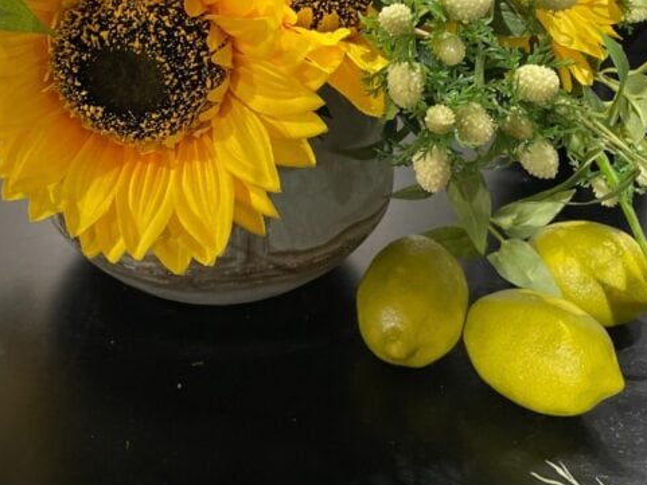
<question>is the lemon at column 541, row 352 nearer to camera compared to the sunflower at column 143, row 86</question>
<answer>No.</answer>
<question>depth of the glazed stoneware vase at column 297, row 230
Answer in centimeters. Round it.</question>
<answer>81 centimeters.</answer>
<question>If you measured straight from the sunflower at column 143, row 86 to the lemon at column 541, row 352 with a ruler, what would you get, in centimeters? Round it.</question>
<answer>27 centimeters.</answer>
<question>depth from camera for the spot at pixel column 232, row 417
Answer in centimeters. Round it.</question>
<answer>85 centimeters.</answer>
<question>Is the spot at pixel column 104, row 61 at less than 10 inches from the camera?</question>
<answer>No.</answer>
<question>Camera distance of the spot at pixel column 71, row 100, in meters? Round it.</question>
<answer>0.70 meters.</answer>
